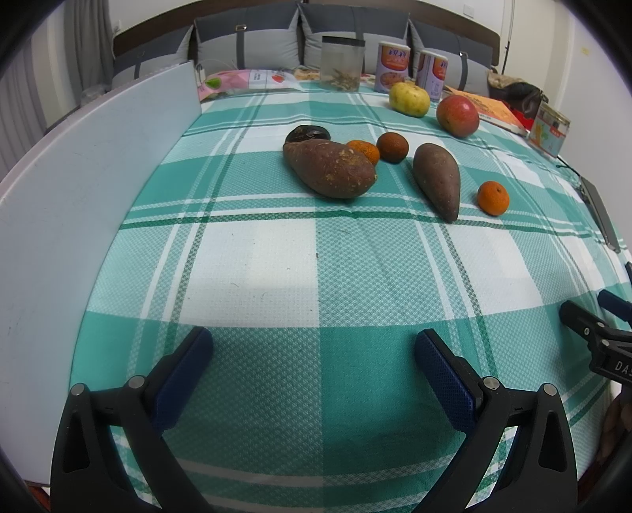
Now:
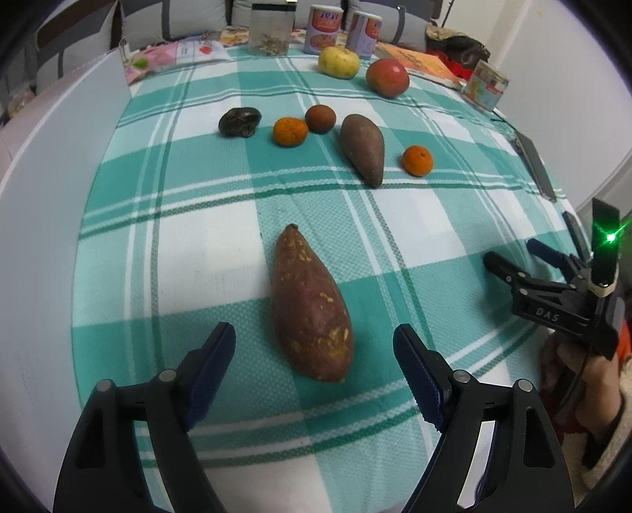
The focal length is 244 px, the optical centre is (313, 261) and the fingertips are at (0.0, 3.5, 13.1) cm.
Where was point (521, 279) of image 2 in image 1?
[601, 330]
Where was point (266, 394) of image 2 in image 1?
[282, 446]
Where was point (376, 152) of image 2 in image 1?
[452, 181]
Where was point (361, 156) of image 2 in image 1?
[436, 184]
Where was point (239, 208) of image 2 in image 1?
[297, 225]
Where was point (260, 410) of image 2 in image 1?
[269, 464]
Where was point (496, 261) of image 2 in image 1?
[574, 311]
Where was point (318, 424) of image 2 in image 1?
[339, 495]
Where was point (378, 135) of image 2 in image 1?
[453, 164]
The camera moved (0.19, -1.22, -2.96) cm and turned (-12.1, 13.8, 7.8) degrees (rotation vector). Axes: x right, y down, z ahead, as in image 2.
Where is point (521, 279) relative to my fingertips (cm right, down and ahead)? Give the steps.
In image 1: (601, 330)
Lens distortion: too large to triangulate
Depth: about 14.4 cm
Right of the camera: about 17.0 cm
Down from the camera: about 1.5 cm
From the fingertips = (right, down, depth) - fingertips = (17.0, 1.5, 14.4) - (0.0, 3.5, 13.1) = (17.0, -2.0, 1.3) cm
Between the fingers? no
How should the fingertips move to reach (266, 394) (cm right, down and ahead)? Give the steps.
In image 1: (282, 446)
Lens distortion: too large to triangulate
Depth: about 12.1 cm
Right of the camera: about -2.6 cm
Down from the camera: about 7.5 cm
From the fingertips = (right, down, depth) - fingertips = (-2.6, 7.5, 12.1) - (0.0, 3.5, 13.1) = (-2.6, 4.0, -1.0) cm
Between the fingers? no
